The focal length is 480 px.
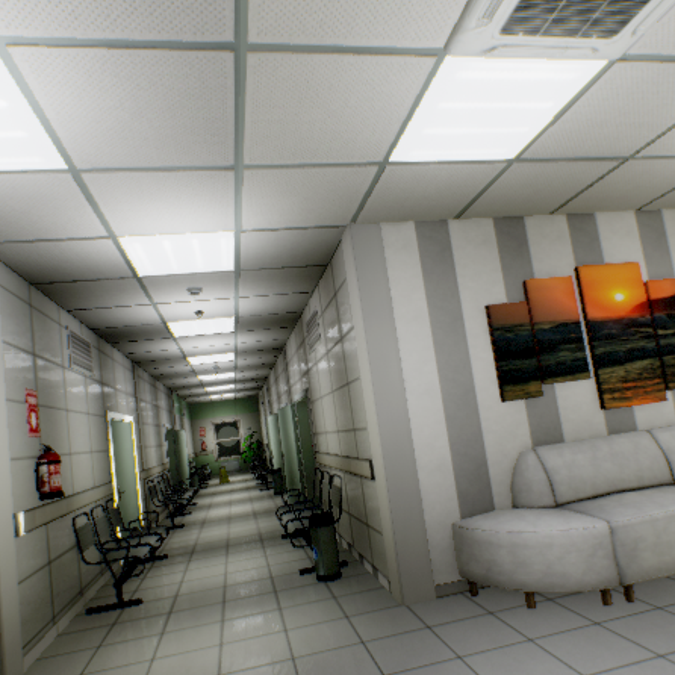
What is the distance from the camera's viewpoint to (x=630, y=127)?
3.51m

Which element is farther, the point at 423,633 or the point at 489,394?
the point at 489,394

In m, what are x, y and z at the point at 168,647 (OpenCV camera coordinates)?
(-1.33, 2.44, 3.58)

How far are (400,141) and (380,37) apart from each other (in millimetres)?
908

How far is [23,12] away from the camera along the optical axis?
78.0 inches

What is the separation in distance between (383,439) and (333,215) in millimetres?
1944

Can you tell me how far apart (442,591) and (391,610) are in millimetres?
484

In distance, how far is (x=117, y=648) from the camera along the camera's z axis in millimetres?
3673

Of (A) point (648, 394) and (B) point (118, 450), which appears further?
(B) point (118, 450)

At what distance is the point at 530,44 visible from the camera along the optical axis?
2.49 m

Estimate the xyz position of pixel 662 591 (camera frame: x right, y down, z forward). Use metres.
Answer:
(2.42, 1.90, 3.51)

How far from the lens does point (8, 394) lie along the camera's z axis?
392 centimetres

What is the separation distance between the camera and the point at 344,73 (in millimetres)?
2572

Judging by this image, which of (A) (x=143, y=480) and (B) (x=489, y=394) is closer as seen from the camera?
(B) (x=489, y=394)

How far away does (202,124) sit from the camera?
2793 millimetres

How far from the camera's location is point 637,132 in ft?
11.8

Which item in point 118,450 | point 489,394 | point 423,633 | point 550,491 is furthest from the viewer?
point 118,450

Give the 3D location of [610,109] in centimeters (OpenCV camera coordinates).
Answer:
(174, -143, 325)

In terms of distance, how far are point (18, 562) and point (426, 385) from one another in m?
3.64

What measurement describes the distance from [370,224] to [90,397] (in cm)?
433

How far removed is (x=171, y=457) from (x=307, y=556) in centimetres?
946

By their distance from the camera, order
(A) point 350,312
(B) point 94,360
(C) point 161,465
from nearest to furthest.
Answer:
(A) point 350,312 → (B) point 94,360 → (C) point 161,465

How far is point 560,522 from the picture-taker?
3496mm
